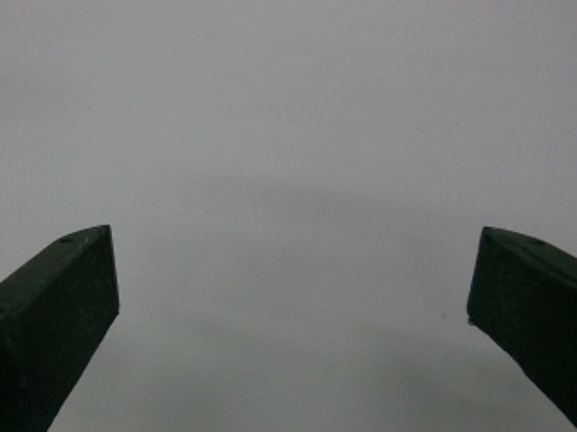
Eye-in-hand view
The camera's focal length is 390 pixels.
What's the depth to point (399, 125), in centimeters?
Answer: 18.8 centimeters.
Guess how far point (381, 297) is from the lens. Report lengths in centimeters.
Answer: 12.9 centimeters.
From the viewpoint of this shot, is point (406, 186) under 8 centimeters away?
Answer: No.
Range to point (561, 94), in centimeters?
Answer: 21.0 centimeters.
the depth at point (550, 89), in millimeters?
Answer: 213 millimeters.
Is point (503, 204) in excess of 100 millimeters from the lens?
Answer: Yes.
